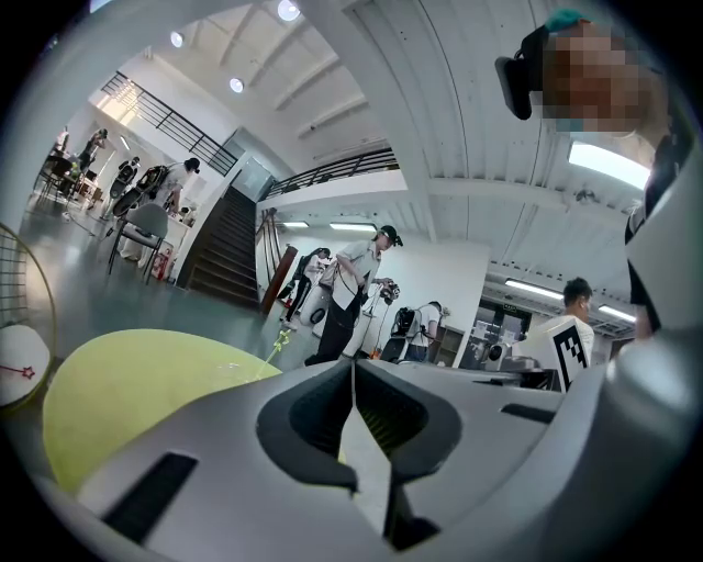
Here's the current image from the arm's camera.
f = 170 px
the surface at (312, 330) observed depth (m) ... 2.916
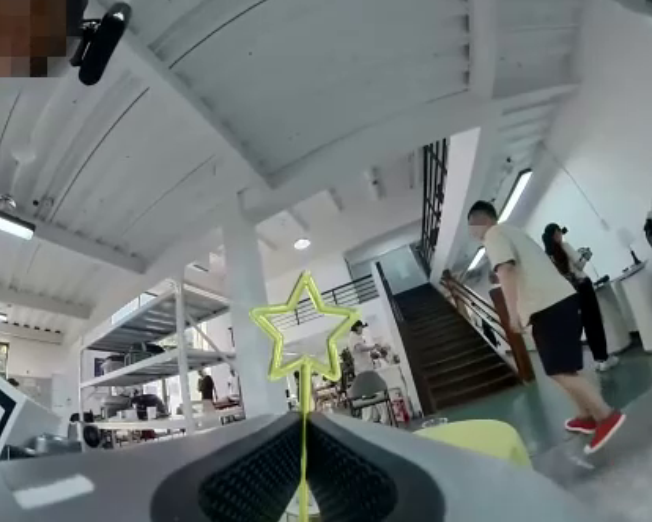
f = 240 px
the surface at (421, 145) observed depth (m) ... 1.883
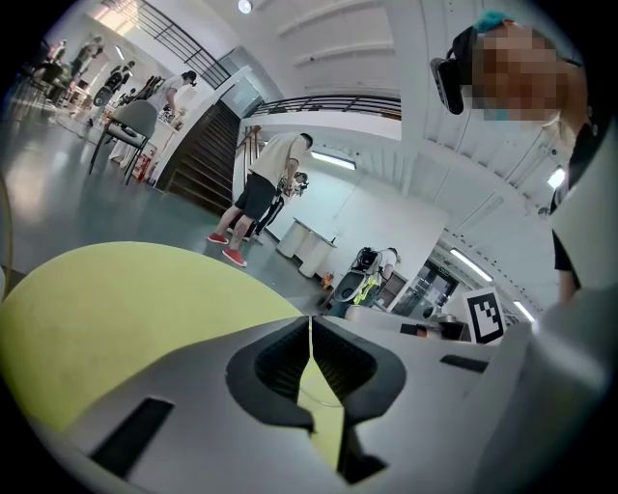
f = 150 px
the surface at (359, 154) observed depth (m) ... 2.513
